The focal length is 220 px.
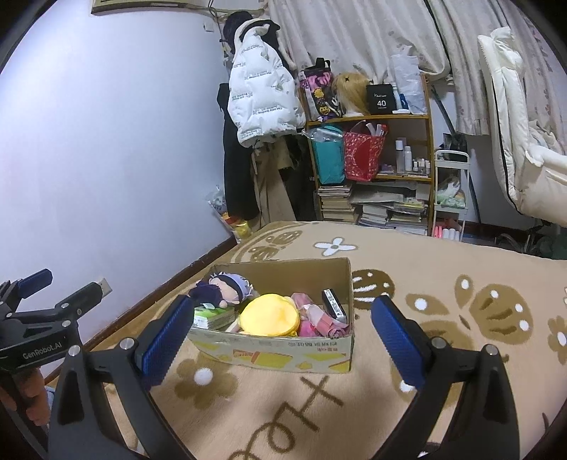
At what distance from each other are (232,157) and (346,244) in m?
0.884

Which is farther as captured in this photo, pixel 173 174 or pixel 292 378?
pixel 173 174

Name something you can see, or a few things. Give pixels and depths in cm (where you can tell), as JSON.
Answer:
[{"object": "white quilt", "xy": [524, 141]}, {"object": "small black pack", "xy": [333, 303], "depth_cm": 32.5}, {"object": "wooden shelf", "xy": [377, 177], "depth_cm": 105.4}, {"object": "cardboard box", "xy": [276, 357], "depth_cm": 25.9}, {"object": "green tissue pack", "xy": [209, 316], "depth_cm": 26.8}, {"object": "purple-haired plush doll", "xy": [223, 288], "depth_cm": 32.4}]

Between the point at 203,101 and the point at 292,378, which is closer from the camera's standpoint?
the point at 292,378

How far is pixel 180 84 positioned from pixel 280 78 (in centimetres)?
66.3

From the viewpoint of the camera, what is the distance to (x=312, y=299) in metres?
0.380

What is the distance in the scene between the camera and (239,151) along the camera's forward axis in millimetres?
1132

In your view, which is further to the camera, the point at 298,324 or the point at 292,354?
the point at 298,324

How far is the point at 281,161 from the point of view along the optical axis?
1.231 meters

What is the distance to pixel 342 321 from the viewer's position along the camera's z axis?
29.7 cm

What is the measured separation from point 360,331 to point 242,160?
1.069 m

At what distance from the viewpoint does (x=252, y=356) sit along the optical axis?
271 millimetres

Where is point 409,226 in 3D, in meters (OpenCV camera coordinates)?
(0.719, -0.048, 1.105)

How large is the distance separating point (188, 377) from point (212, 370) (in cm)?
4.6

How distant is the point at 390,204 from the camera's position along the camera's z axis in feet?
3.633

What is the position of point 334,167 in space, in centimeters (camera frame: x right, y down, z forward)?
(27.4, -35.8, 110.8)

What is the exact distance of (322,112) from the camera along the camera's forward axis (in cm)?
103.1

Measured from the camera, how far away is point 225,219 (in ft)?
4.289
